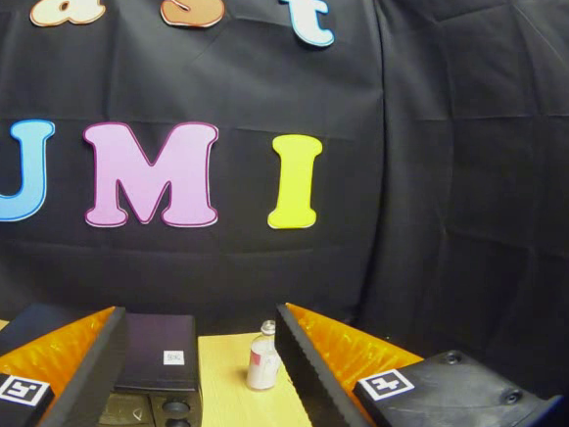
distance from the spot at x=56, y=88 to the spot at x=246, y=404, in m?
1.04 m.
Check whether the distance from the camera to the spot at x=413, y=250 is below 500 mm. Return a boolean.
False
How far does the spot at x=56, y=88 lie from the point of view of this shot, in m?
0.67 m.
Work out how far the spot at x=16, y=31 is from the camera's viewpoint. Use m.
0.56 m.
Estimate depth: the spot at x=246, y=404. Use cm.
53 cm.
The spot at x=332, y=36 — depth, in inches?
40 in.
